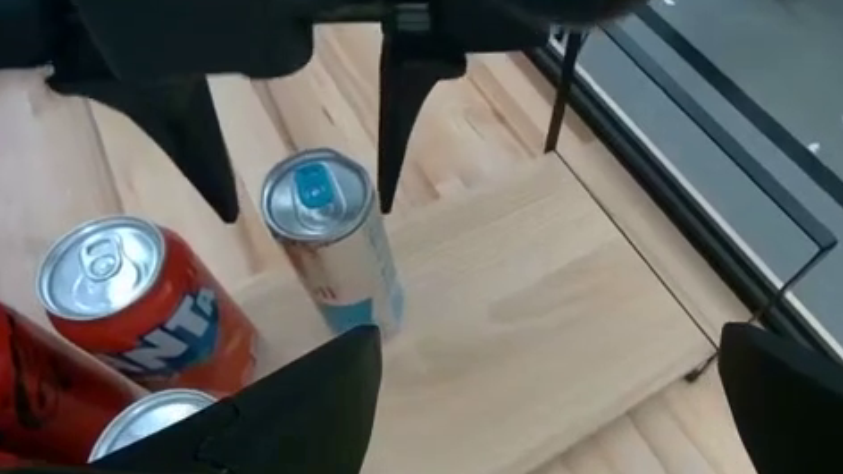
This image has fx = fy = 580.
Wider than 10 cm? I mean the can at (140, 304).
No.
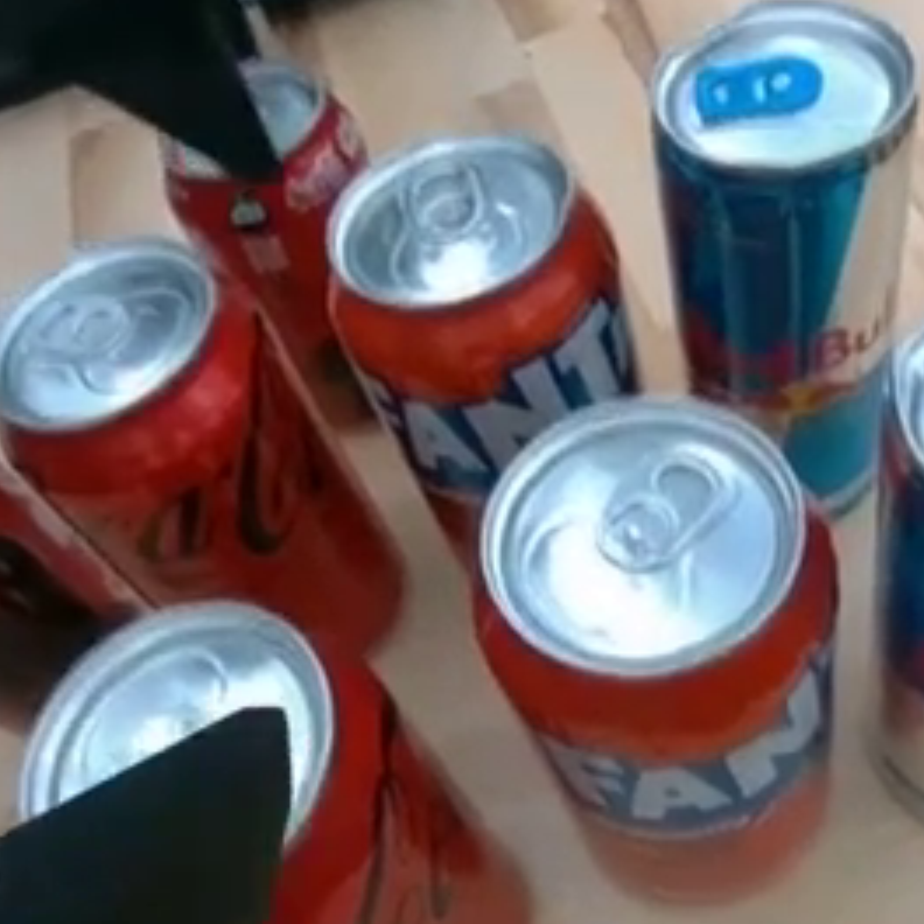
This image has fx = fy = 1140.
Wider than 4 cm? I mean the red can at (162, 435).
Yes.
